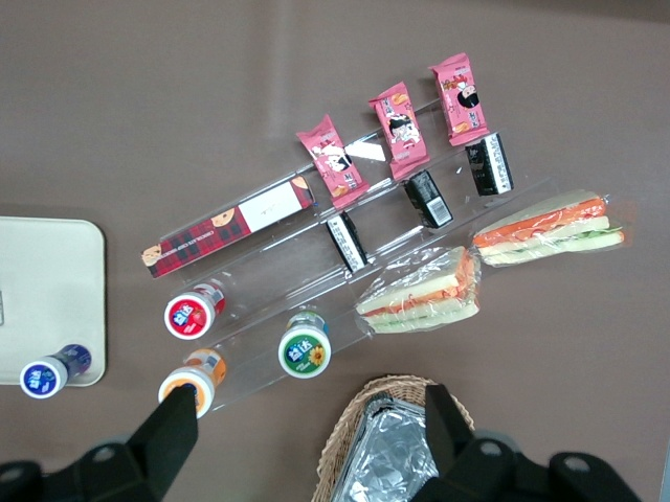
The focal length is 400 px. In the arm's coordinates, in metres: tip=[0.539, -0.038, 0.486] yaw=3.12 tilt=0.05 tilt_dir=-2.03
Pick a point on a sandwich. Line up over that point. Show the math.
Sandwich: pixel (568, 222)
Going straight down, the gripper lands at: (328, 260)
Offset right in the image ≈ 0.259 m
Offset up in the image ≈ 0.057 m
Image right, in the arm's axes = (cos(yaw), sin(yaw)) = (cos(3.12), sin(3.12)) = (-1.000, 0.022)
Image up, in the arm's axes = (-sin(yaw), cos(yaw)) = (-0.022, -1.000)
Move = offset right × image right + offset up × image up = 0.259 × (-1.000, 0.022) + 0.057 × (-0.022, -1.000) = (-0.260, -0.051) m
Target = tip + move = (0.539, -0.038) + (-0.260, -0.051) = (0.279, -0.089) m
Length of the move = √((-0.260)² + (-0.051)²) = 0.265 m
Lined up to begin with (within 0.02 m)? 0.265 ≥ 0.02, so no
